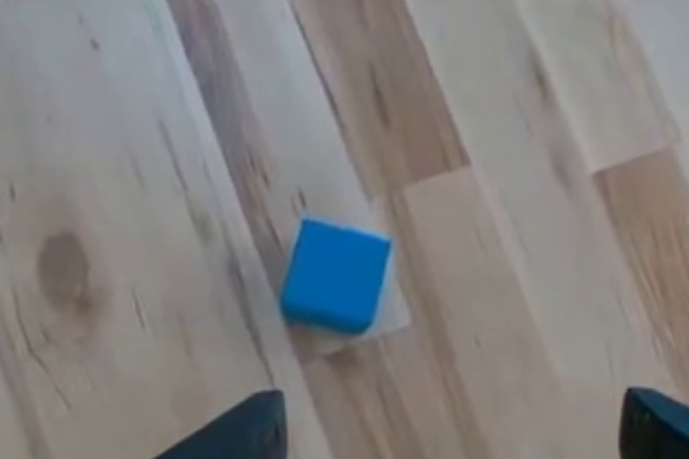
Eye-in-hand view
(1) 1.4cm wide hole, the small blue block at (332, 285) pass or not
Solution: No
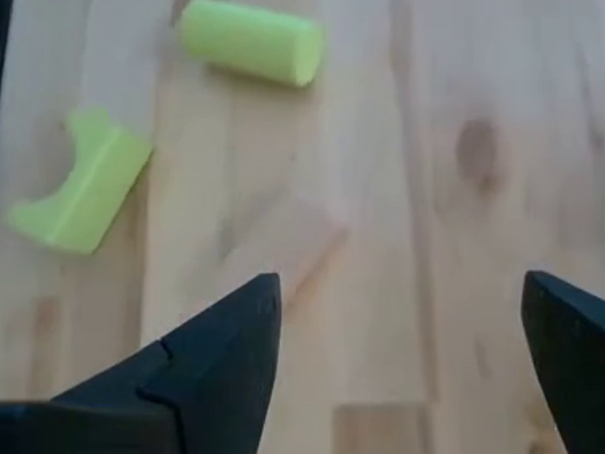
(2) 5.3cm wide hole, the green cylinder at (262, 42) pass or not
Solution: Yes
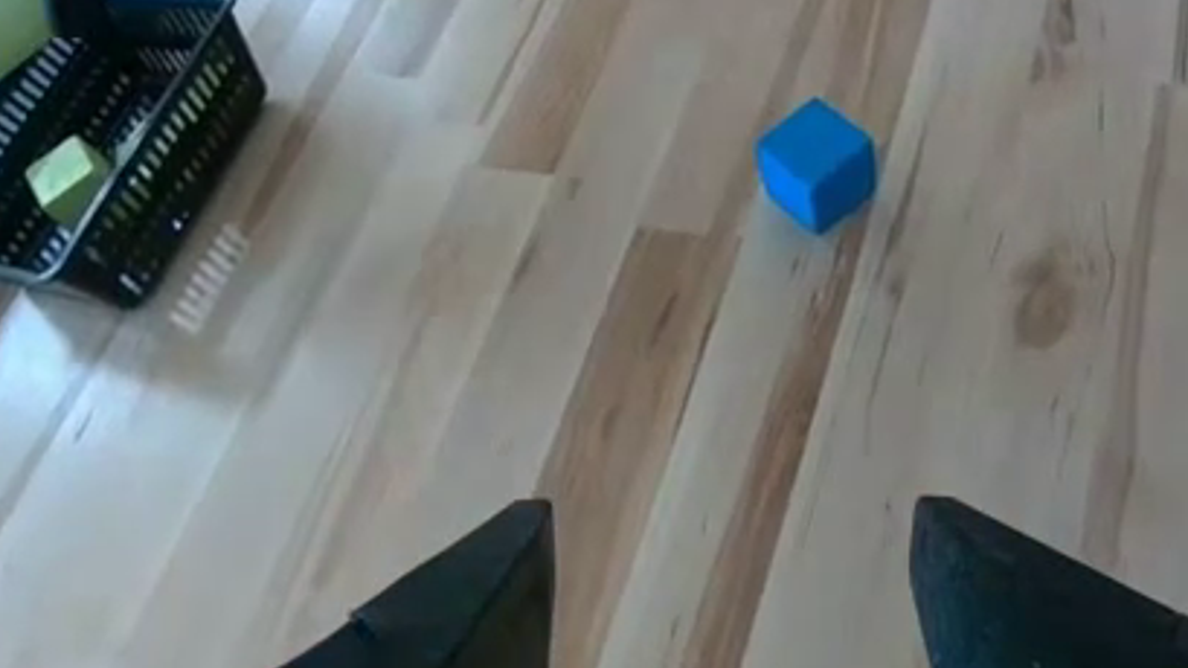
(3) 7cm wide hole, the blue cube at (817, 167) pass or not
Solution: Yes
